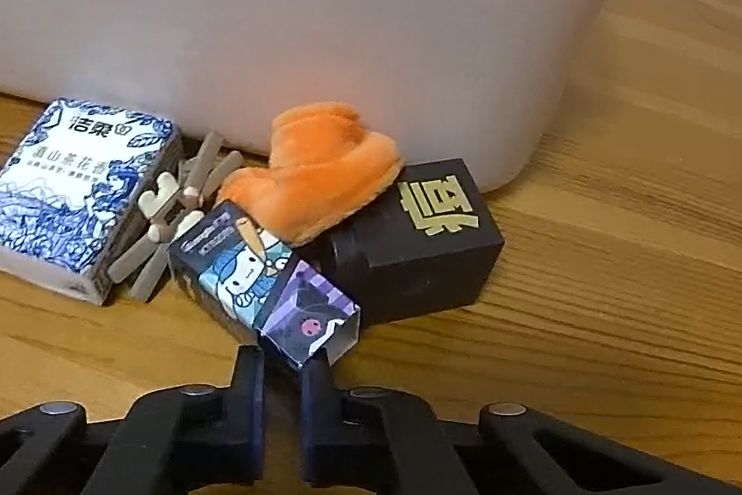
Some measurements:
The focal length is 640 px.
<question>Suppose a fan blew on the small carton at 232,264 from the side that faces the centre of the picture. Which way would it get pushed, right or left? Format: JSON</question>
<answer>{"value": "left"}</answer>
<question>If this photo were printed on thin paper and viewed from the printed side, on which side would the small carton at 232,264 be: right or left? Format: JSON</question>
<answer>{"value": "left"}</answer>
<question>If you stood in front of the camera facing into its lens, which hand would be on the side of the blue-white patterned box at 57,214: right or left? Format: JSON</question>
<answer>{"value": "right"}</answer>
